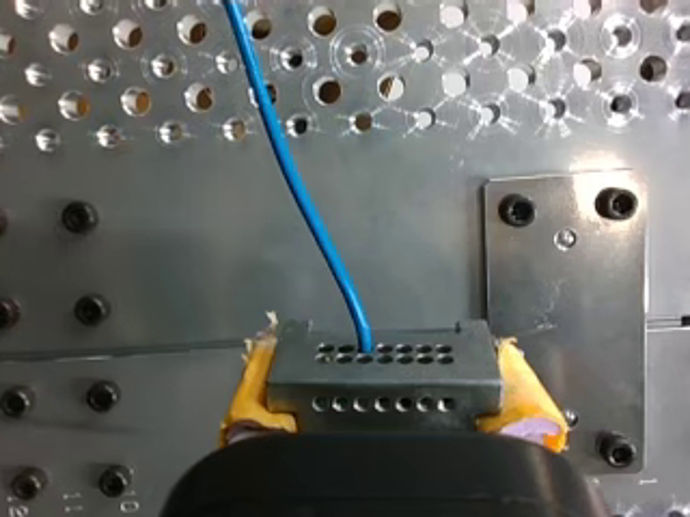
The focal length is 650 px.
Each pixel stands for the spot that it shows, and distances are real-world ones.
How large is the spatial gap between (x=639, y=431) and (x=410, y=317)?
85 mm

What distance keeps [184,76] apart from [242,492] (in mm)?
160

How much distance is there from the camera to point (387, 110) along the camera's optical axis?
0.671ft

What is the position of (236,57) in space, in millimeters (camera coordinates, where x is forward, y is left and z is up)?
(206, 34, 63)

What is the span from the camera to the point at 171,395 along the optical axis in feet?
0.73

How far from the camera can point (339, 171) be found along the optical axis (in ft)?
0.68

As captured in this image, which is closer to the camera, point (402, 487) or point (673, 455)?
point (402, 487)

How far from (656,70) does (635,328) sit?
0.08 meters

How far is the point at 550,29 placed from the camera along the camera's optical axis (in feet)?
0.65

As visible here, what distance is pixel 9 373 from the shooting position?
0.23 metres

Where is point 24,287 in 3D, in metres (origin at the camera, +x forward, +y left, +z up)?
(0.220, 0.106, -0.010)

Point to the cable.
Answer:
[298,184]

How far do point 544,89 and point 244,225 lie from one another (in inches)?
4.09

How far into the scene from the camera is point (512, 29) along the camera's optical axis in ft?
0.65

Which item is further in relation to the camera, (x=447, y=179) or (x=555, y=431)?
(x=447, y=179)

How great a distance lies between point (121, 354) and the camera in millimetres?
222

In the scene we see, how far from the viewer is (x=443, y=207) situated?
0.682 feet

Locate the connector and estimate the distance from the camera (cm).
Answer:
(384, 373), 11.3 cm
